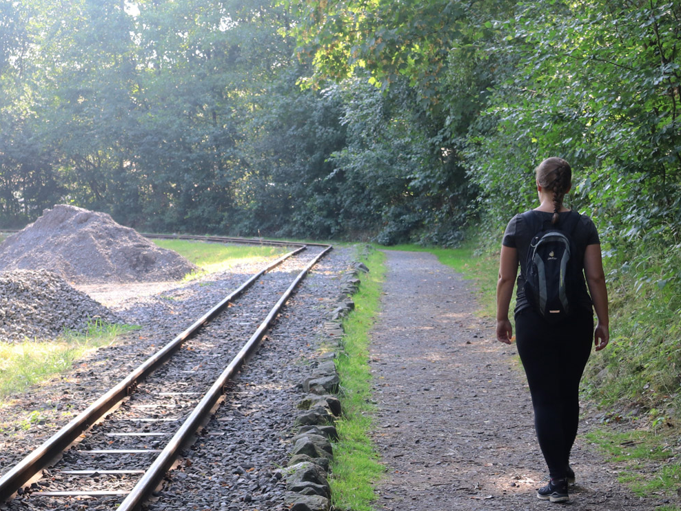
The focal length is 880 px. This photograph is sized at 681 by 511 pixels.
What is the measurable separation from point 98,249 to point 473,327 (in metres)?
12.7

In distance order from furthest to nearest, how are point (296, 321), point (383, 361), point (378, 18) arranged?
point (378, 18) → point (296, 321) → point (383, 361)

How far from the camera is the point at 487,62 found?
1904 centimetres

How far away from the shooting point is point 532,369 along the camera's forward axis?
563cm

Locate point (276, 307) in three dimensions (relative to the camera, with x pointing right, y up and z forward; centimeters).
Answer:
(-106, -86, 1447)

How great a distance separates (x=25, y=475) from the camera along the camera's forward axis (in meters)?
6.22

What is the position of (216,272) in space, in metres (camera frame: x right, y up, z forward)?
(-3.18, -0.44, 22.55)

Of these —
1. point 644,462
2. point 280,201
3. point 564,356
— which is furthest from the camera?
point 280,201

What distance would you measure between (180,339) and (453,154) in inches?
780

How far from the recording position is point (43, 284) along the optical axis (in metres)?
15.6

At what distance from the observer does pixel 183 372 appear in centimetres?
999

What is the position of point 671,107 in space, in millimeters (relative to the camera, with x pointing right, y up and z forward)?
(3399, 1506, 9127)

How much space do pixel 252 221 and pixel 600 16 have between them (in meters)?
34.9

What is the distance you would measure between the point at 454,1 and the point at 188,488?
12466 millimetres

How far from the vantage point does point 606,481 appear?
20.3 feet

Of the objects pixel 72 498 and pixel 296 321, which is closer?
pixel 72 498

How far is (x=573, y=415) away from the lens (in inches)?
223

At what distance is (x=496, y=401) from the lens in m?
8.73

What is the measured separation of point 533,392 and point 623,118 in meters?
4.80

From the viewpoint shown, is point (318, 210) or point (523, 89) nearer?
point (523, 89)

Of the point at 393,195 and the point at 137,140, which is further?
the point at 137,140

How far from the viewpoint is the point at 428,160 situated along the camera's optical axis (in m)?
30.1

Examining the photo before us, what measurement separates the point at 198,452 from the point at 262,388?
2.25 m
